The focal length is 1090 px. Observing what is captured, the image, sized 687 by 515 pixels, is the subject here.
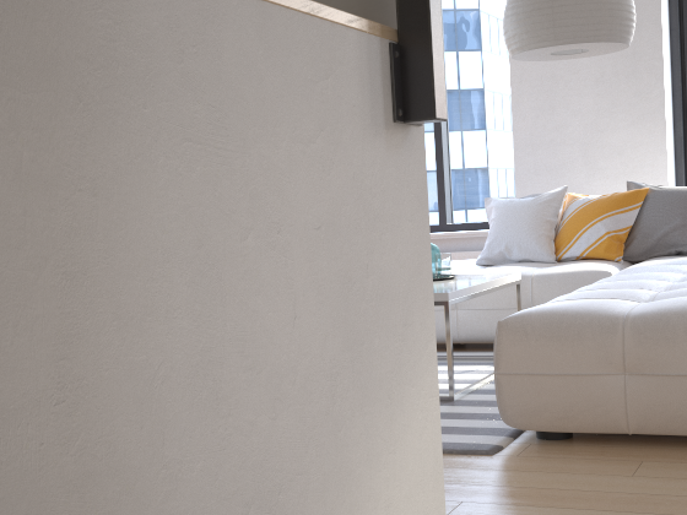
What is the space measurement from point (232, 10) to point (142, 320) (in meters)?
0.39

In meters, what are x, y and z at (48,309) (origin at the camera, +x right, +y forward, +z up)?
(-0.25, 0.90, -0.04)

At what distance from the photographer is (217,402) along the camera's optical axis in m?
1.15

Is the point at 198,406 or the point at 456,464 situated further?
the point at 456,464

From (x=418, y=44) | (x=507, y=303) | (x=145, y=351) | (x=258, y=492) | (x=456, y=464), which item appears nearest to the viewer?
(x=145, y=351)

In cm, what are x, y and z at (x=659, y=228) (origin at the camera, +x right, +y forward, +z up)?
(172, 604, 15)

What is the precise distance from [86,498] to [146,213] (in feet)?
0.91

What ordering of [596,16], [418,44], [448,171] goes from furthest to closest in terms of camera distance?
1. [448,171]
2. [596,16]
3. [418,44]

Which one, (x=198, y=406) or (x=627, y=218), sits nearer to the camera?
(x=198, y=406)

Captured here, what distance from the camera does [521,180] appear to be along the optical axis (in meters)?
7.53

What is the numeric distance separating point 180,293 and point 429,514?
2.62ft

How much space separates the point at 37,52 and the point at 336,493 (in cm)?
74

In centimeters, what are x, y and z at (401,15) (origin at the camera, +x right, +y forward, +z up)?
(9, 167, 37)

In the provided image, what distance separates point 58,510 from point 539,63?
6.89 m

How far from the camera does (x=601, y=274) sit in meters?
5.54

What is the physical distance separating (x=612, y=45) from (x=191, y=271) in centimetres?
429

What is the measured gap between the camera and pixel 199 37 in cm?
115

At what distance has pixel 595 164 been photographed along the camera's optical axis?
7.33 meters

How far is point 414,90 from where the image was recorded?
1.67 meters

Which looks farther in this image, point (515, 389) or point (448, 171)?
point (448, 171)

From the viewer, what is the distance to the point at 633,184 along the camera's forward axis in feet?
20.7

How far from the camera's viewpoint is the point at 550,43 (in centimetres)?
493

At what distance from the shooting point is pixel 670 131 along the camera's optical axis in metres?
7.30
